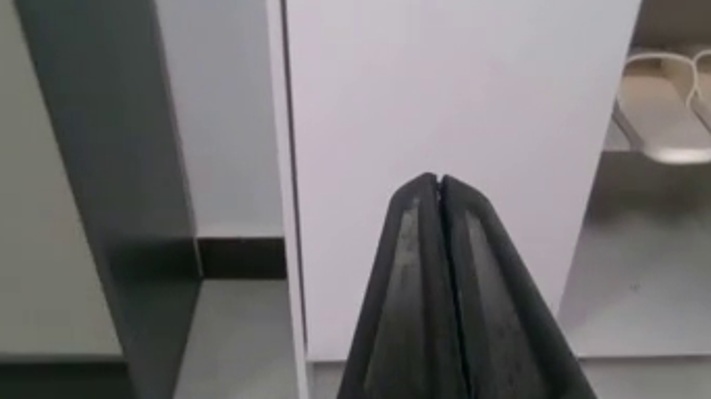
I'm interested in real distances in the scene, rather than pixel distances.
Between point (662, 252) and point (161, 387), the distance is 60 centimeters.
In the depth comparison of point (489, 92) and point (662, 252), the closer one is point (489, 92).
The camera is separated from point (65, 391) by 78 centimeters.
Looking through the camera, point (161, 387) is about 78 centimeters away.
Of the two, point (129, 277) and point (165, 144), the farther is point (165, 144).
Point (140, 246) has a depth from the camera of 70 centimeters.
